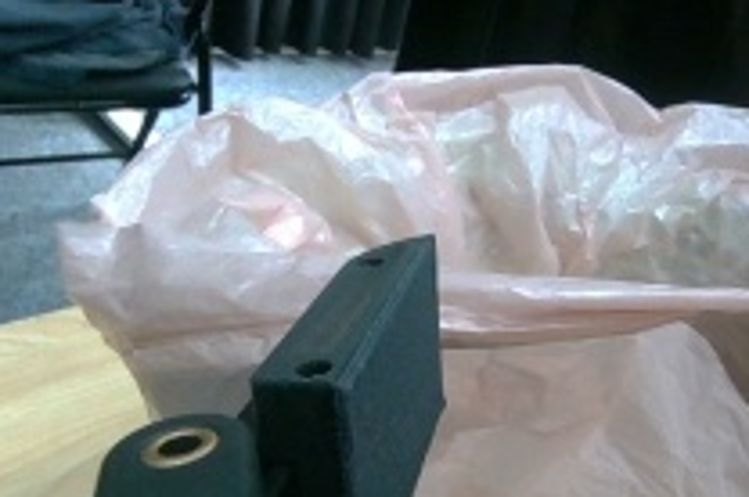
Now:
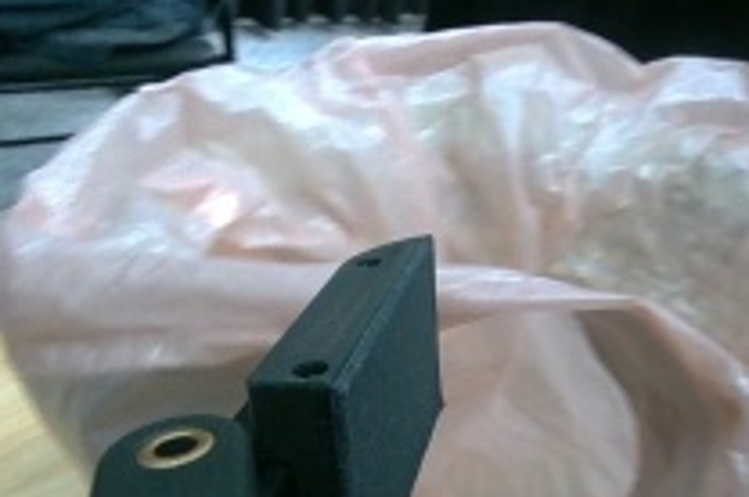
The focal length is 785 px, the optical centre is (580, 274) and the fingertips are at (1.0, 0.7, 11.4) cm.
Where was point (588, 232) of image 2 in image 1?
[604, 271]
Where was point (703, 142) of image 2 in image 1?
[718, 185]
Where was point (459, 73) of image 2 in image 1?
[485, 111]
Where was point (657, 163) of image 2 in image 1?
[672, 205]
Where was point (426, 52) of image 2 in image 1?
[457, 89]
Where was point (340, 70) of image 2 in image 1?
[378, 104]
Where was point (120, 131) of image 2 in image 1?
[176, 157]
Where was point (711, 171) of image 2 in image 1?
[724, 213]
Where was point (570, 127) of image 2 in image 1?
[591, 168]
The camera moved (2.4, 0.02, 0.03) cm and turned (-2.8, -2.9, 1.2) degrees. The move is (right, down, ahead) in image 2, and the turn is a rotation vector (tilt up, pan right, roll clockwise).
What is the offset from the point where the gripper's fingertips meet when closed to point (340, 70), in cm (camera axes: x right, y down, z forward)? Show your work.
Match in image 1: (378, 104)
Lens distortion: small
Without the rotation = (378, 104) rotated by (2.8, 2.9, -1.2) degrees = (414, 70)
Disparity in x = 414 − 340 = 74 px
Pixels from centre = 414 − 580 = -166 px
Depth = (focal length × move right − pixels from centre × move ahead) / disparity = (785 × 2.4 − (-166) × 0.03) / 74 = (1884 − (-4.98)) / 74 = 1888.98 / 74 = 25.5 cm
Right of the camera = (x − centre x) × depth / focal length = (340 − 580) × 25.5 / 785 = -7.8 cm
Down from the camera = (y − centre y) × depth / focal length = (70 − 274) × 25.5 / 785 = -6.6 cm
Offset = (right, down, depth) − fingertips = (-7.8, -6.6, 25.5) − (1.0, 0.7, 11.4) = (-8.8, -7.3, 14.1) cm
Between the fingers? no
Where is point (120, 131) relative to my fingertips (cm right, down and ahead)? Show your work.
Match in image 1: (176, 157)
Lens distortion: small
Without the rotation = (176, 157) rotated by (2.8, 2.9, -1.2) degrees = (219, 129)
Disparity in x = 219 − 120 = 99 px
Pixels from centre = 219 − 580 = -361 px
Depth = (focal length × move right − pixels from centre × move ahead) / disparity = (785 × 2.4 − (-361) × 0.03) / 99 = (1884 − (-10.83)) / 99 = 1894.83 / 99 = 19.1 cm
Right of the camera = (x − centre x) × depth / focal length = (120 − 580) × 19.1 / 785 = -11.2 cm
Down from the camera = (y − centre y) × depth / focal length = (131 − 274) × 19.1 / 785 = -3.5 cm
Offset = (right, down, depth) − fingertips = (-11.2, -3.5, 19.1) − (1.0, 0.7, 11.4) = (-12.2, -4.2, 7.7) cm
Between the fingers? no
